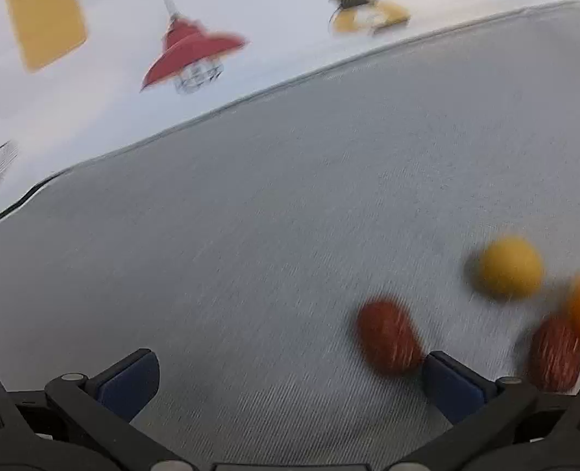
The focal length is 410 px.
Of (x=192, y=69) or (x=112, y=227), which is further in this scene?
(x=192, y=69)

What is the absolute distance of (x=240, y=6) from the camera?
0.28 metres

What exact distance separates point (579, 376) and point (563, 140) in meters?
0.13

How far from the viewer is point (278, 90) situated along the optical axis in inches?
9.51

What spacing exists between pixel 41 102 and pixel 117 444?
29.8cm

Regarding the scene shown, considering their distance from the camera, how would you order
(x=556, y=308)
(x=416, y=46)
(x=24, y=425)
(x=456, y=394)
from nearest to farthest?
(x=24, y=425) → (x=456, y=394) → (x=556, y=308) → (x=416, y=46)

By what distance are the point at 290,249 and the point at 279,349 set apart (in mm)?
45

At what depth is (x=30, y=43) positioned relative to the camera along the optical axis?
0.25 meters

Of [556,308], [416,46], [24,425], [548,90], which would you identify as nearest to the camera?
[24,425]

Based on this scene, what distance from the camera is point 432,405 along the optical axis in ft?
0.43

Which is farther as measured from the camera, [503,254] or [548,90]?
[548,90]

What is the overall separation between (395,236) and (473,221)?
0.04m

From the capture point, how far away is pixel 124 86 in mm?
268

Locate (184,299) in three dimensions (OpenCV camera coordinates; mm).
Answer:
(-47, 28, 173)

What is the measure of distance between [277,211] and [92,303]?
101 mm

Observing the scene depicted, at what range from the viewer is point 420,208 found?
0.18 metres

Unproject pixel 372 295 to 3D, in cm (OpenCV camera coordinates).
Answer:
(3.3, 2.4, 15.9)

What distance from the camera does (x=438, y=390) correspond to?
0.391 feet

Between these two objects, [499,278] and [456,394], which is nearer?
[456,394]

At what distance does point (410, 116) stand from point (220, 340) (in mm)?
154

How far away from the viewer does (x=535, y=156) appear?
0.602 feet

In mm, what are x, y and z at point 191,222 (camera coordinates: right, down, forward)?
(-48, -7, 195)

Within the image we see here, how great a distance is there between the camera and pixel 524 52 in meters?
0.23
